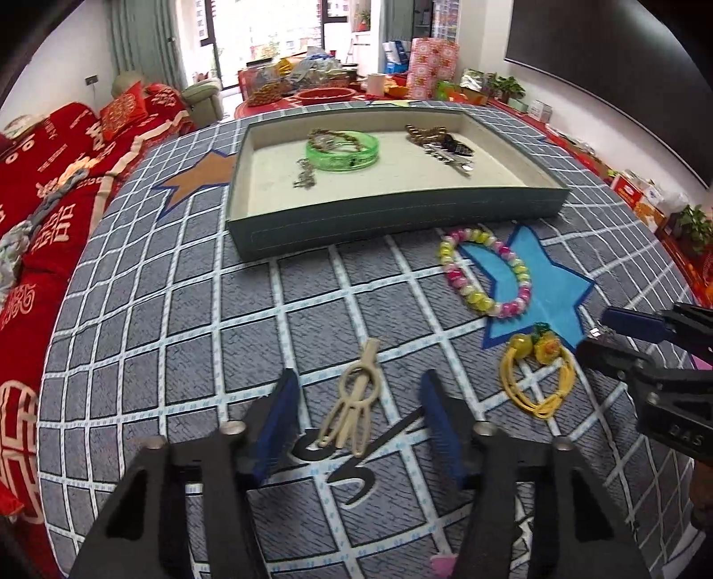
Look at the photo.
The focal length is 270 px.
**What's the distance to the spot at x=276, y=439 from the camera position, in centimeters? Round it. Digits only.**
8

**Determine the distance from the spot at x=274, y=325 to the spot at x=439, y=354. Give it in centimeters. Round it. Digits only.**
9

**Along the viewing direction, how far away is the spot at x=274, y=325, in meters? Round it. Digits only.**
0.14

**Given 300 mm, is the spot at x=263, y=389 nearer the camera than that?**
yes

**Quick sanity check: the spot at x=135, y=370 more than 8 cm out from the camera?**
yes

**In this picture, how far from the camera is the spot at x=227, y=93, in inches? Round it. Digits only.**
112

